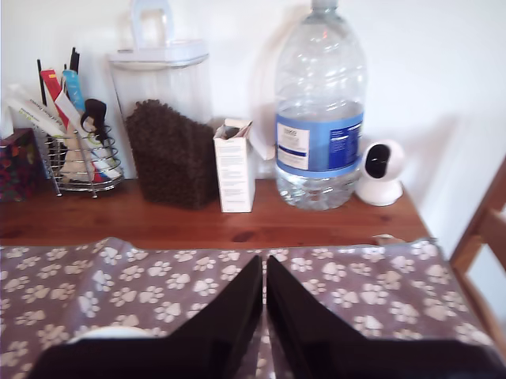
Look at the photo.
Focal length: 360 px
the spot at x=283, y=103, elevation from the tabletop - 189 mm
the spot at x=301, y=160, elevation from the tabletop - 101 mm
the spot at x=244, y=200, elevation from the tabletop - 25 mm
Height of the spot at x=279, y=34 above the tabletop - 285 mm
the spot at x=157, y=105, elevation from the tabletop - 194 mm
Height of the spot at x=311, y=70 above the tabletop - 242 mm
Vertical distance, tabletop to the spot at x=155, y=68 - 255 mm
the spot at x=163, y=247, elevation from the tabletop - 0 mm
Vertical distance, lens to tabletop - 344 mm
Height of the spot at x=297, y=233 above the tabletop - 0 mm
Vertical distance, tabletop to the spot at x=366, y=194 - 18 mm
